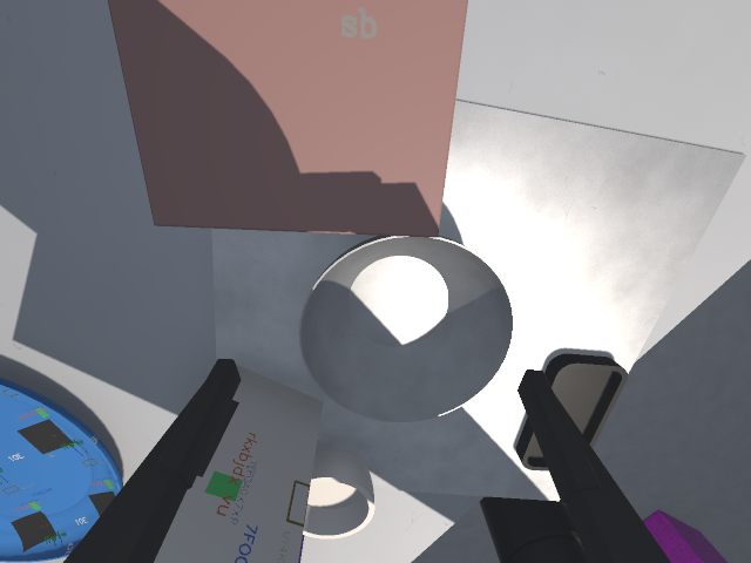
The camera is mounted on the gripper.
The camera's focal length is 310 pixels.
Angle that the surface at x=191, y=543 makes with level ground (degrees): 90
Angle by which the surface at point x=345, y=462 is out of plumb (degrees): 8
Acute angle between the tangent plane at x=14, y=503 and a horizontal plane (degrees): 0
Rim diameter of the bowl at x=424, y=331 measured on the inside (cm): 11.8
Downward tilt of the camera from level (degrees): 68
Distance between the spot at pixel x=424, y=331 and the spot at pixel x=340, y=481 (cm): 13.7
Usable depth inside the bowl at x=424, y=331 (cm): 4.7
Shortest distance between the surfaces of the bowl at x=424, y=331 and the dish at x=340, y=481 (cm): 8.6
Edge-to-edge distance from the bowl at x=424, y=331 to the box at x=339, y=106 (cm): 1.0
